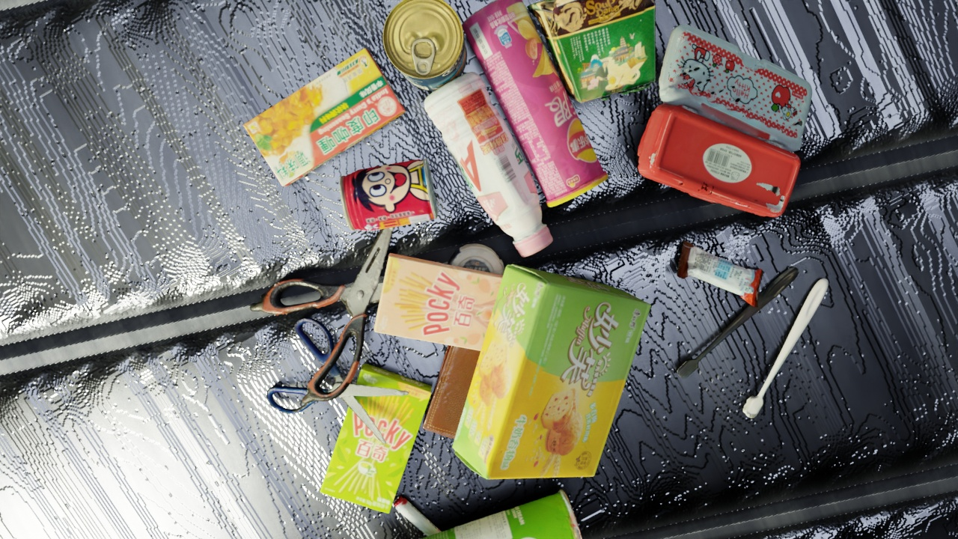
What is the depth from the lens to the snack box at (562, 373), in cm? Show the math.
Edges: (580, 279), (520, 478)
Real span across the view ≈ 21.9 cm
Apparent span = √((580 - 520)² + (478 - 279)²) = 208 px
Focal length ≈ 690 px
Depth = focal length · real span / apparent span = 690 · 21.9 / 208 = 72.6 cm
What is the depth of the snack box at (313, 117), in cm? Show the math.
Edges: (263, 158), (386, 80)
Real span across the view ≈ 15.6 cm
Apparent span = √((386 - 263)² + (158 - 80)²) = 146 px
Depth = focal length · real span / apparent span = 690 · 15.6 / 146 = 73.7 cm
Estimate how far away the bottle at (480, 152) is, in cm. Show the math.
Edges: (447, 83), (540, 250)
Real span across the view ≈ 20.3 cm
Apparent span = √((540 - 447)² + (250 - 83)²) = 191 px
Depth = focal length · real span / apparent span = 690 · 20.3 / 191 = 73.3 cm
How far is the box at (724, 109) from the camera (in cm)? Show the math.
Edges: (735, 46), (693, 196)
Real span across the view ≈ 16.1 cm
Apparent span = √((735 - 693)² + (196 - 46)²) = 156 px
Depth = focal length · real span / apparent span = 690 · 16.1 / 156 = 71.2 cm
